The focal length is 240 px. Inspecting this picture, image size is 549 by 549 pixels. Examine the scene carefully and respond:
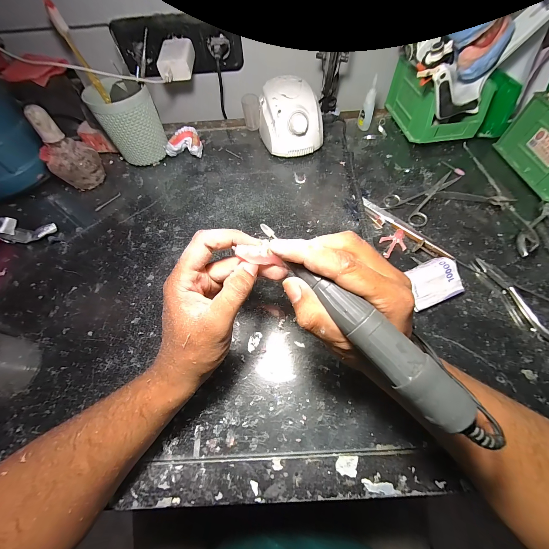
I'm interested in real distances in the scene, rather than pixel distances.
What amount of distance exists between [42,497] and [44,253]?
326 mm

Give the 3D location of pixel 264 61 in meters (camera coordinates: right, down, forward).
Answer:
(-0.020, -0.425, 0.471)

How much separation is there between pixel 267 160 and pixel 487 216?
37.0 centimetres

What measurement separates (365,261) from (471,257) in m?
0.26

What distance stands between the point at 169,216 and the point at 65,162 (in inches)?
7.15

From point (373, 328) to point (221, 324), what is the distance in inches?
4.14

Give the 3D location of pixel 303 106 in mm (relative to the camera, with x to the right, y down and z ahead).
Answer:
(49, -283, 398)

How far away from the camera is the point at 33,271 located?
1.117ft

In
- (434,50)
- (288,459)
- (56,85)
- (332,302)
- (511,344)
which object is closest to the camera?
(332,302)

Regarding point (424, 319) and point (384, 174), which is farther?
point (384, 174)

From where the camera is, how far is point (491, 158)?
43.4 centimetres

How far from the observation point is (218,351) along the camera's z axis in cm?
18.9

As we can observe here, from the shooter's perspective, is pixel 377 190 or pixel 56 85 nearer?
pixel 377 190

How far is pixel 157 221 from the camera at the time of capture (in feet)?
1.24

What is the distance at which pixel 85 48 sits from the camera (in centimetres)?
41.0

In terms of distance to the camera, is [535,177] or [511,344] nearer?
[511,344]

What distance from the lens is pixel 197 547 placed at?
348mm

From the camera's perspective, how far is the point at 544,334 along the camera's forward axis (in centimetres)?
26.6

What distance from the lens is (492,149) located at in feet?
1.43

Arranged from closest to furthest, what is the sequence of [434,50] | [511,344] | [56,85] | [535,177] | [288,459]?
[288,459] → [511,344] → [434,50] → [535,177] → [56,85]

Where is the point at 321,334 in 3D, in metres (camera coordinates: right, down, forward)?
(0.032, 0.040, 0.157)

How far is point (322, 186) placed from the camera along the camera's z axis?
1.331ft

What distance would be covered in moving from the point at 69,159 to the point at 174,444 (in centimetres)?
44.0
